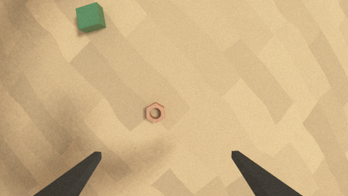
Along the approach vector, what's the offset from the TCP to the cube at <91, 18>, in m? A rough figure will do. 0.08 m
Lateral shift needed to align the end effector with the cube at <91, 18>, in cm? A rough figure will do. left: 8 cm
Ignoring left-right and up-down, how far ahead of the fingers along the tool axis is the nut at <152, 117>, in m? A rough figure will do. 0.10 m
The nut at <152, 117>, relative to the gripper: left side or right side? left
